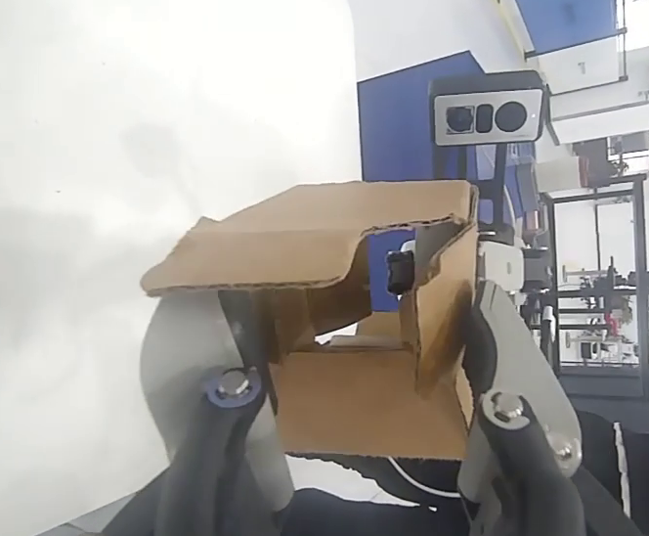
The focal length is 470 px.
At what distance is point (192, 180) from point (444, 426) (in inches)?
14.63

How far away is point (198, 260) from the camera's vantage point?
0.109 metres

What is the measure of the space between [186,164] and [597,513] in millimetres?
431

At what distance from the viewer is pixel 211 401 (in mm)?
91

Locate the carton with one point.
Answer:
(349, 239)

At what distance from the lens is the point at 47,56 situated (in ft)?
1.139

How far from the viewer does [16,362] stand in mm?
312

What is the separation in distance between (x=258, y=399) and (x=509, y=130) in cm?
23.8

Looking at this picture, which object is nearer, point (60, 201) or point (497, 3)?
point (60, 201)

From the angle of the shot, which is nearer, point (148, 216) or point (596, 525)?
point (596, 525)

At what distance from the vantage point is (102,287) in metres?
0.365

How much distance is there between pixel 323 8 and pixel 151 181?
0.401 m

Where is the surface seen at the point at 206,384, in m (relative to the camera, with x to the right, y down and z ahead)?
(-0.024, 0.024, 0.097)

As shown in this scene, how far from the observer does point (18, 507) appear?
0.301 meters

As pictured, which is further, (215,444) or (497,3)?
(497,3)

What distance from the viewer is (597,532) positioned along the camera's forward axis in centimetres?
6.8

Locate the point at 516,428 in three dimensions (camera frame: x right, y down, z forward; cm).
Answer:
(3.6, 3.0, 8.2)

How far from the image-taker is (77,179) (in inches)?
14.12
